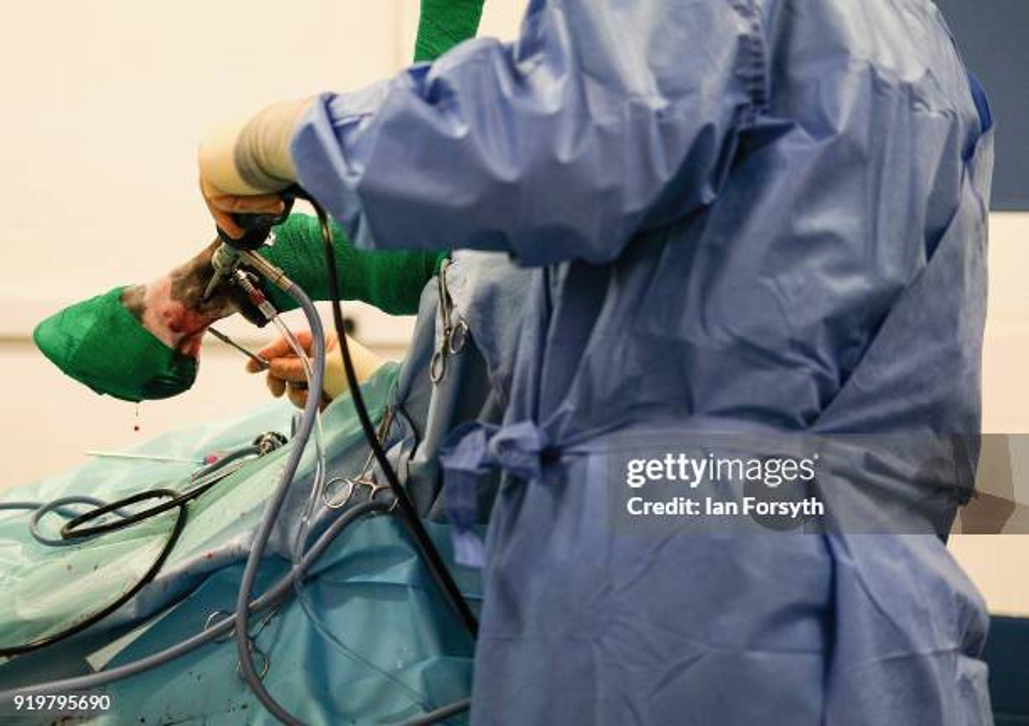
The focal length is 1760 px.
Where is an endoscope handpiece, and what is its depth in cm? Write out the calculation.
Pixel: (242, 242)
Edge pixels: (204, 298), (288, 195)
Apparent size = √((288 - 204)² + (298 - 195)²) = 133 px
Actual size ≈ 12.5 cm
Distance from the camera = focal length · actual size / apparent size = 1760 · 12.5 / 133 = 165.4 cm
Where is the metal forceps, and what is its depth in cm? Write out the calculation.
Pixel: (449, 328)
Edge pixels: (437, 384), (448, 257)
Apparent size = √((448 - 437)² + (384 - 257)²) = 127 px
Actual size ≈ 11.2 cm
Distance from the camera = focal length · actual size / apparent size = 1760 · 11.2 / 127 = 155.2 cm
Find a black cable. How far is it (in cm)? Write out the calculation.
Pixel: (379, 451)
Edge pixels: (308, 199), (473, 636)
Apparent size = √((473 - 308)² + (636 - 199)²) = 467 px
Actual size ≈ 41.8 cm
Distance from the camera = focal length · actual size / apparent size = 1760 · 41.8 / 467 = 157.5 cm
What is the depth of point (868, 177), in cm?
134.9
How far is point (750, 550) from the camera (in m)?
1.349
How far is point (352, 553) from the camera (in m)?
1.621
